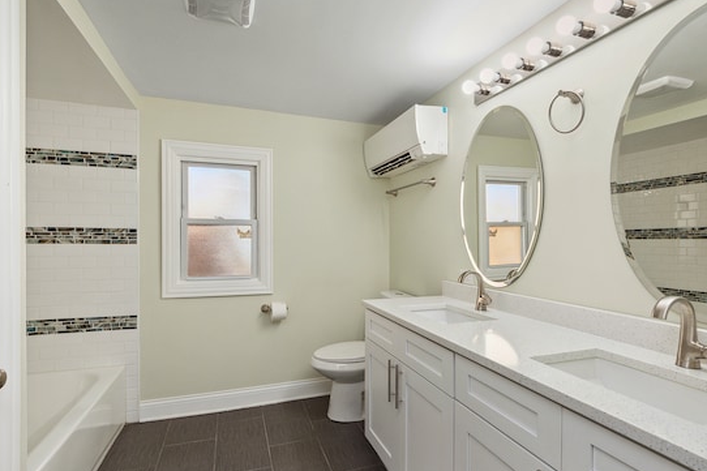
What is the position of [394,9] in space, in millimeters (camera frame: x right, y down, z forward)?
(188, -1005, 1660)

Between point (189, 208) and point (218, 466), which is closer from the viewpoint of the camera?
point (218, 466)

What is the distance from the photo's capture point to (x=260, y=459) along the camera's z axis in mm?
2125

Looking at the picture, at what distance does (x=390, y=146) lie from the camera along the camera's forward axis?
2.67 m

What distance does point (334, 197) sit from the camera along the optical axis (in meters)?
3.12

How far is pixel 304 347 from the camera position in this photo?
2990 millimetres

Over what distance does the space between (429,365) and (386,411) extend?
0.57 meters

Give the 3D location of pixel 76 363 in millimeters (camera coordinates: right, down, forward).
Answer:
(-1827, 850, 2549)

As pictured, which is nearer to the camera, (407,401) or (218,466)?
(407,401)

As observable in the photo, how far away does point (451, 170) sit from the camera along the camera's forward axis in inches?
92.6

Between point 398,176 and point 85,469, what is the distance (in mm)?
2687

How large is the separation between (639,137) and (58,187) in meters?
3.18

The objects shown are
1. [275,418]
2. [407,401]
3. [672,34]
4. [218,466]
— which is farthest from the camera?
[275,418]

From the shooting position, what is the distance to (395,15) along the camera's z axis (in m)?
1.69

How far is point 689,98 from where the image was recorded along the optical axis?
1111mm

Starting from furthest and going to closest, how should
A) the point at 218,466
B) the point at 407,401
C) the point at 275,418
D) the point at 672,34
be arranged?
the point at 275,418 → the point at 218,466 → the point at 407,401 → the point at 672,34

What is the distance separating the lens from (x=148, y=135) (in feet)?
8.89

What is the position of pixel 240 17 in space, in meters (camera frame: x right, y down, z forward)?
(-0.50, -0.98, 1.71)

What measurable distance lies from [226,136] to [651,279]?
2.73 meters

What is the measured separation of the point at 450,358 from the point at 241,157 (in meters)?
2.23

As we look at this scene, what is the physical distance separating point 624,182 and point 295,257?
227 centimetres

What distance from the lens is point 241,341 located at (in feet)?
9.37

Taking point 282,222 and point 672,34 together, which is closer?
point 672,34
